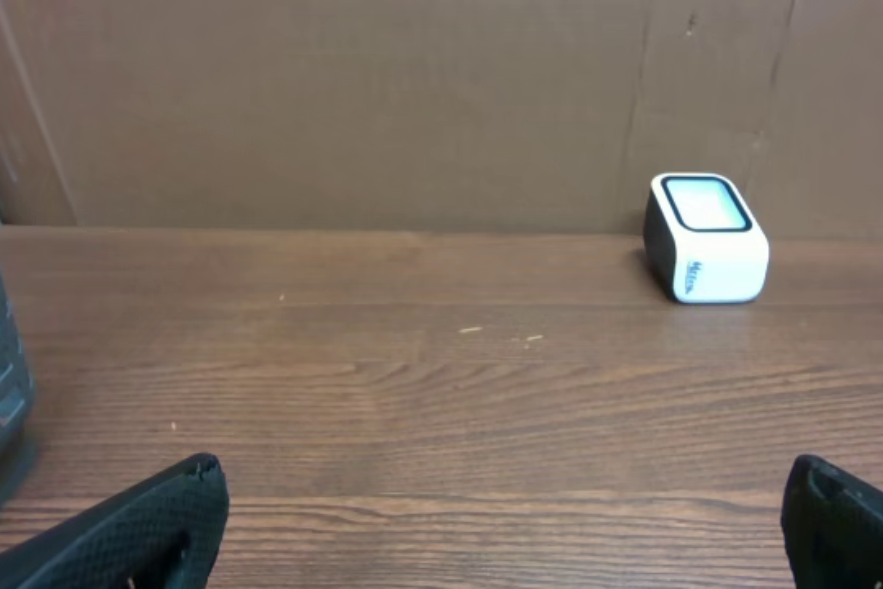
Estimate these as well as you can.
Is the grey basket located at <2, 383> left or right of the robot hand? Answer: left
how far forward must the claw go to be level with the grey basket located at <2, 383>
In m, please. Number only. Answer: 0.145
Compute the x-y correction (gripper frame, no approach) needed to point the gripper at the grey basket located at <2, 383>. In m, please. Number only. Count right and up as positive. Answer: [-0.246, -0.082]
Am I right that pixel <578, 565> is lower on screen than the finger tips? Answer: yes
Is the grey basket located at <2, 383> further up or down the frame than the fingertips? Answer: up
